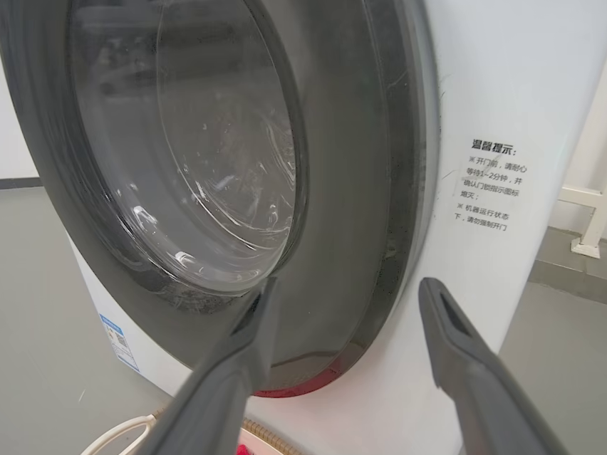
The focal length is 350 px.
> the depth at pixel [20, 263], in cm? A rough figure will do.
About 111 cm.
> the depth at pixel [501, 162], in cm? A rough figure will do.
About 18 cm.
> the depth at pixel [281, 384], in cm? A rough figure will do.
About 31 cm.
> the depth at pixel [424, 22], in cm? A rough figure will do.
About 18 cm.
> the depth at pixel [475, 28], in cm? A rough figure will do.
About 17 cm.
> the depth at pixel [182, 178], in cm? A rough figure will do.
About 46 cm.
